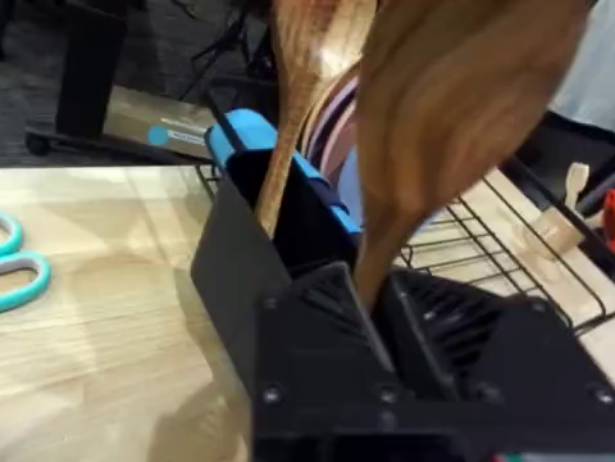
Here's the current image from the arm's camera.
> ok so the spot at pixel [86, 22] and the spot at pixel [226, 66], which one is further away from the camera in this shot
The spot at pixel [226, 66]
> what's the real distance the spot at pixel [226, 66] to the spot at pixel [91, 374]
2.536 m
> How far does the spot at pixel [32, 186] lie from the point of view of this shot?
0.339 m
